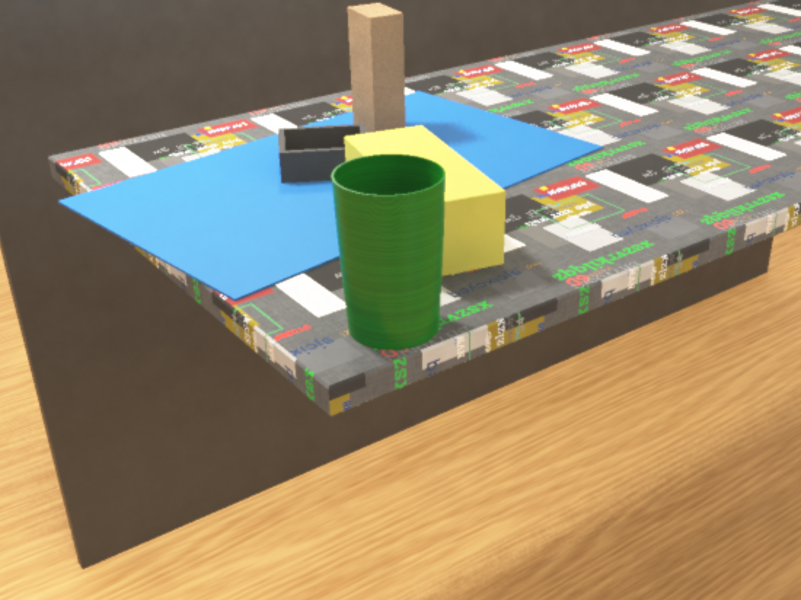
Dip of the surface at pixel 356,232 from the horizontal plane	88 deg
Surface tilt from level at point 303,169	90 deg
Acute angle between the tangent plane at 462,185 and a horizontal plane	0 deg
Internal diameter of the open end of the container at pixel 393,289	81 mm
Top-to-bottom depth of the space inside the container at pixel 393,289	125 mm
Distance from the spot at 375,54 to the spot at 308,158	157 mm
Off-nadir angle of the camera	62 deg
